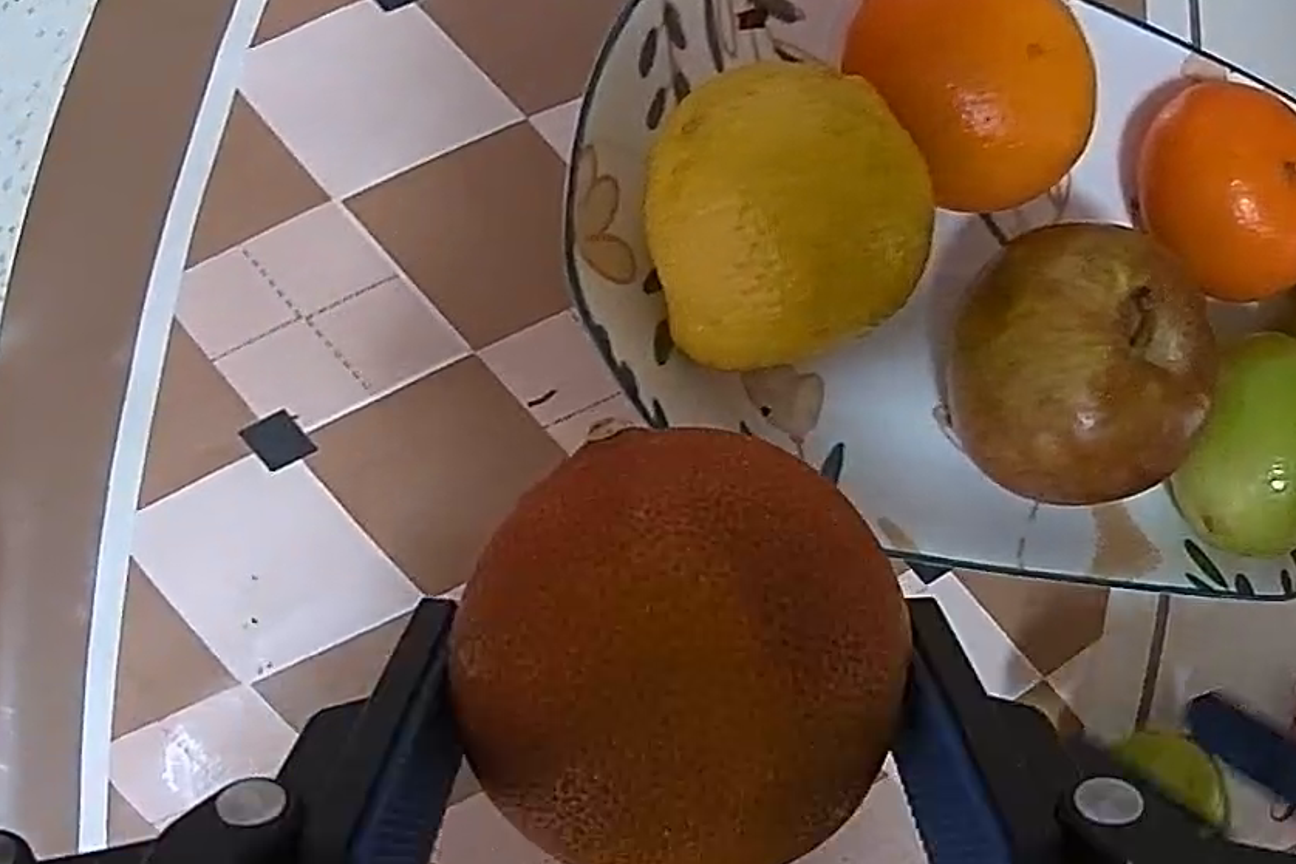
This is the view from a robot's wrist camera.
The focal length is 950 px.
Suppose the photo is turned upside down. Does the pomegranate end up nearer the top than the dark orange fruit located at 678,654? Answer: no
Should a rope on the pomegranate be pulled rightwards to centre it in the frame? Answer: no
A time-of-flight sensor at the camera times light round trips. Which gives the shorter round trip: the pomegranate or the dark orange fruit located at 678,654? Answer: the dark orange fruit
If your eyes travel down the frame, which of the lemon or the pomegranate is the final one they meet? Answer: the pomegranate
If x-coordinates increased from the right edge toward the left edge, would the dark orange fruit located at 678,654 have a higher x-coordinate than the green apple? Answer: yes
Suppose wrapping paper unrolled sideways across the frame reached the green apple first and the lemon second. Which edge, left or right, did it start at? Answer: right
